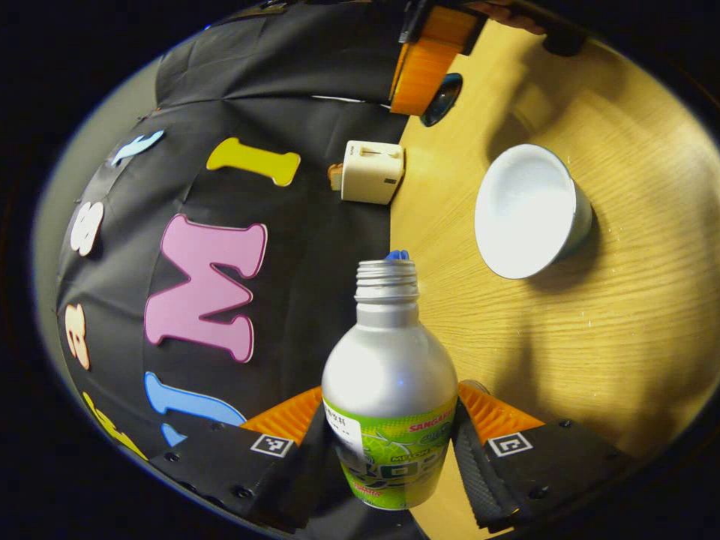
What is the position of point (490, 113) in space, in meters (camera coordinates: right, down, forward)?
(0.153, -0.227, 0.206)

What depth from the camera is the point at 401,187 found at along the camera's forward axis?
2.025 ft

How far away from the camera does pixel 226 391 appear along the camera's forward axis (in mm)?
402

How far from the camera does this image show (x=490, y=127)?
210mm

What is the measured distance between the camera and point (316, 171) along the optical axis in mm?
676

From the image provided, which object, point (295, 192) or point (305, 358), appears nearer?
point (305, 358)

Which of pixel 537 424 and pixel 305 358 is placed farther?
pixel 305 358

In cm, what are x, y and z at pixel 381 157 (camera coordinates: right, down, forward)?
(4.7, -32.8, 55.4)

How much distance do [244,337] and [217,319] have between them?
7.5 centimetres

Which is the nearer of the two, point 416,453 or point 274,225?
point 416,453

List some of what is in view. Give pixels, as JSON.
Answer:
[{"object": "open white teacup", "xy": [528, 210]}, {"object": "wooden table", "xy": [631, 322]}]

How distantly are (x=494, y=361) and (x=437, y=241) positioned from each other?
233mm

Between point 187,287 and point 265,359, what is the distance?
0.850ft

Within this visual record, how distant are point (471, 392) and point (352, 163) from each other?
58.6 centimetres

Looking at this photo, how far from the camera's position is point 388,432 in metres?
0.074

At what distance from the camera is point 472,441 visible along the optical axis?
0.065m

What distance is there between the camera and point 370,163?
21.61 inches

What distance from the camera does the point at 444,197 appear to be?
13.66 inches
